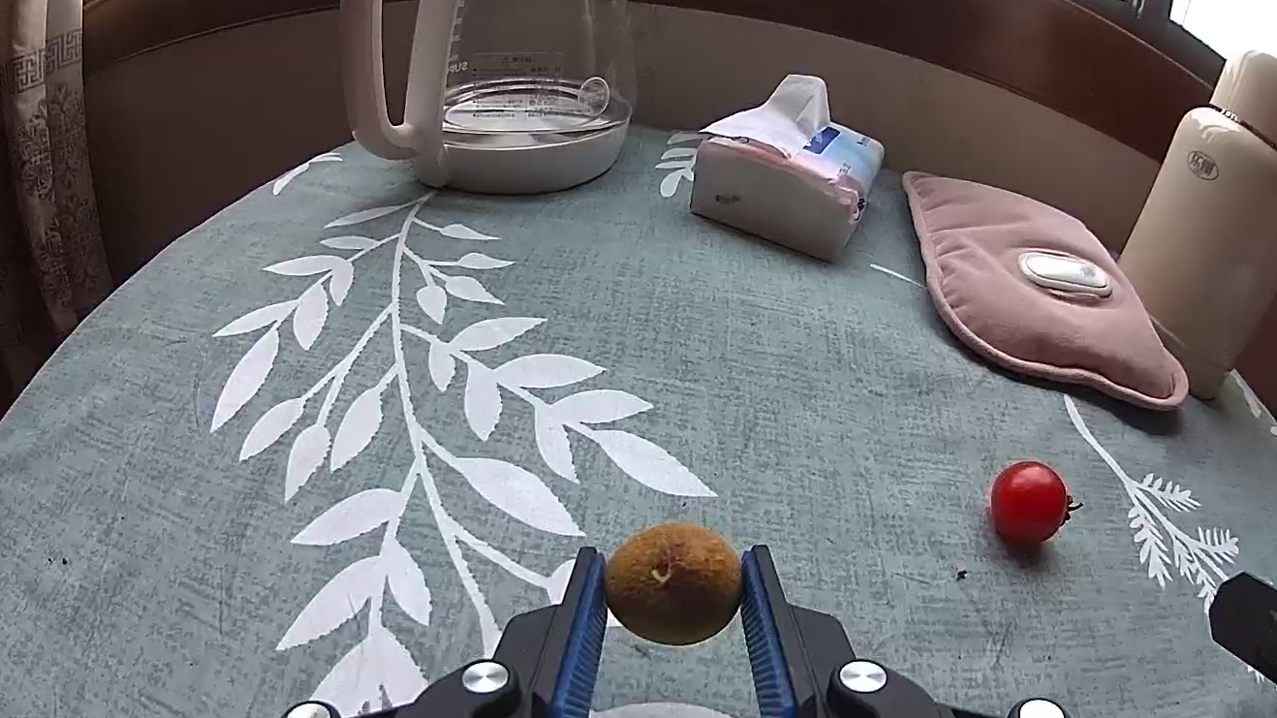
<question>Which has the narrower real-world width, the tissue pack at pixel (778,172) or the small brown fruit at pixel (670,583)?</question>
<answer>The small brown fruit</answer>
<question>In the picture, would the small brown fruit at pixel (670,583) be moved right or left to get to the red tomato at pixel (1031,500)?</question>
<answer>Right</answer>
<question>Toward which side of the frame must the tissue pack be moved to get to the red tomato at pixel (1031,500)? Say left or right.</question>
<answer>Right</answer>
